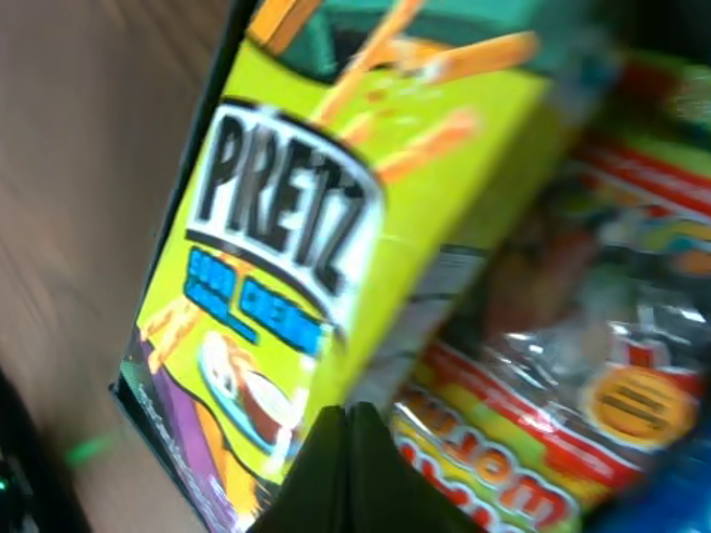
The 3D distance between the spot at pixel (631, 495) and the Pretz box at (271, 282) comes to 4 inches.
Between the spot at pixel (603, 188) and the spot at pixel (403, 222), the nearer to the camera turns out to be the spot at pixel (403, 222).
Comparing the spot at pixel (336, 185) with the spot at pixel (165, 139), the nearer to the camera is the spot at pixel (336, 185).
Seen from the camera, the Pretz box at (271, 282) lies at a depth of 4 inches.
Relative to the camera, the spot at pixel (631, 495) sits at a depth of 5 inches.
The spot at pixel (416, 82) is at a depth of 3 inches.
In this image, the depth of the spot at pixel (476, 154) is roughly 3 inches.
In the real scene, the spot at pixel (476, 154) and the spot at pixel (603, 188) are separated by 2 inches, point to point.
